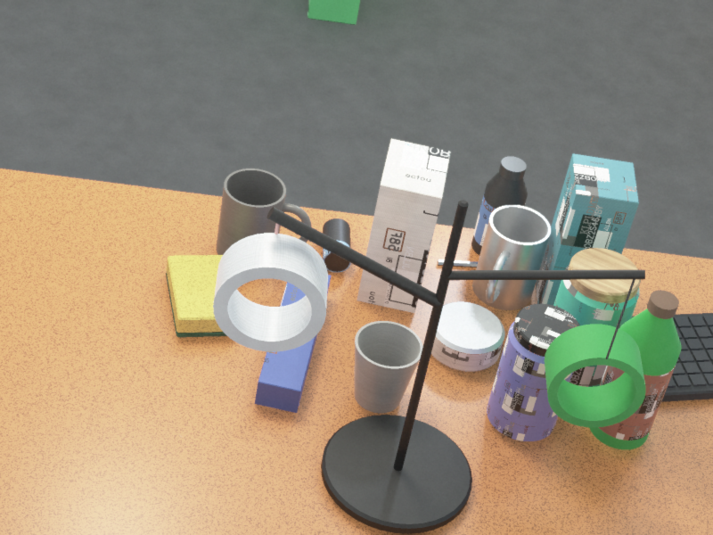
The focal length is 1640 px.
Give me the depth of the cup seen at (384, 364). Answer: The camera is 1.78 m from the cup seen at (384, 364).
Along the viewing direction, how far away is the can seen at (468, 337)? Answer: It's about 1.82 m away.
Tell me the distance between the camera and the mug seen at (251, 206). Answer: Roughly 1.84 m from the viewpoint.
